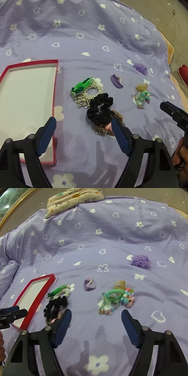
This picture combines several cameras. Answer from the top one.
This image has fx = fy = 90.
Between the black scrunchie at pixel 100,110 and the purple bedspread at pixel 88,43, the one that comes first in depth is the black scrunchie.
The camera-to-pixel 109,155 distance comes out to six inches.
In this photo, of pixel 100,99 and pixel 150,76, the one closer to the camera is pixel 100,99.
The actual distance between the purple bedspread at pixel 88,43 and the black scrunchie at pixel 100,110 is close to thirteen inches.
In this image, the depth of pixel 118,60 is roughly sixteen inches.
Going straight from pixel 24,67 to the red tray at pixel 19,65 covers one inch.
